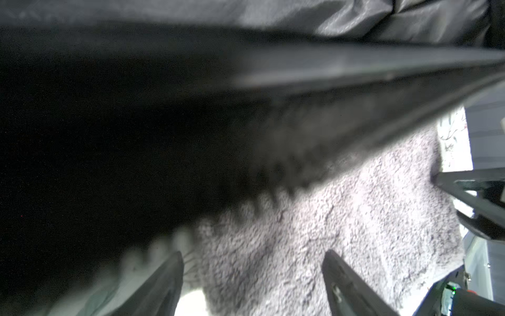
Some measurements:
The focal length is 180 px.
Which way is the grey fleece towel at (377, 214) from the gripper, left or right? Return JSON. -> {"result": "right"}
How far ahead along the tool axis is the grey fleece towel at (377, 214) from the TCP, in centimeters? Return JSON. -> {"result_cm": 5.7}
